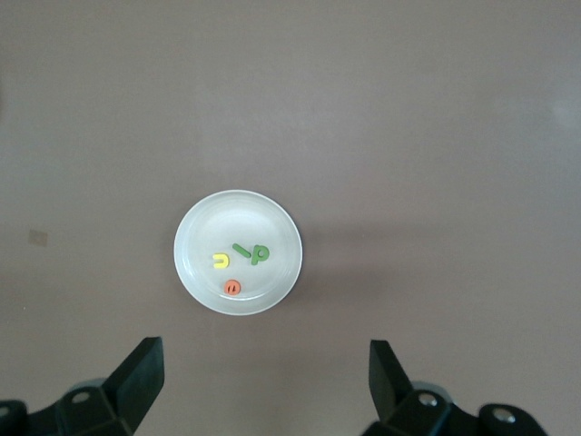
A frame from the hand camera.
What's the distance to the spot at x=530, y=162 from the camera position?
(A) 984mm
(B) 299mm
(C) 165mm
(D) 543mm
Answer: D
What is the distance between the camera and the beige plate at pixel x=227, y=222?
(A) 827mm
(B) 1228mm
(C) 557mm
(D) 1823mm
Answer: C
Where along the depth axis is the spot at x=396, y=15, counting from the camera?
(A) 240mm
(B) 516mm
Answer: B
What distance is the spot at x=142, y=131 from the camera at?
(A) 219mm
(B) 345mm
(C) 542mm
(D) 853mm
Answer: C
